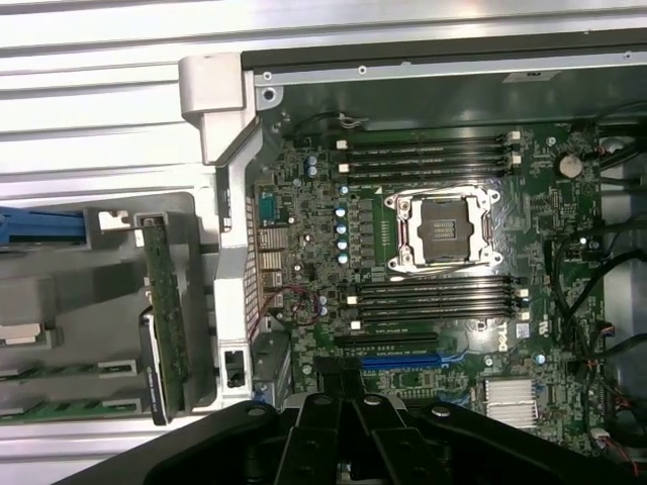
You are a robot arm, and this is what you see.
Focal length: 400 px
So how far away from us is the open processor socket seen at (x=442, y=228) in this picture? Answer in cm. Looks like 35.5 centimeters.
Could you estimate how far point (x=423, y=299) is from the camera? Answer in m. Estimated at 0.360 meters.
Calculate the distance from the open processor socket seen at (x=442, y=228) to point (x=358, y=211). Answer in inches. Around 3.0 inches, point to point.
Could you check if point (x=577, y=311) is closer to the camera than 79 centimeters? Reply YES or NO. YES
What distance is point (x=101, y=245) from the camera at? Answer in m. It's roughly 0.354 meters from the lens.
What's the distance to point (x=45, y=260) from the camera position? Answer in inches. I'd estimate 14.9 inches.
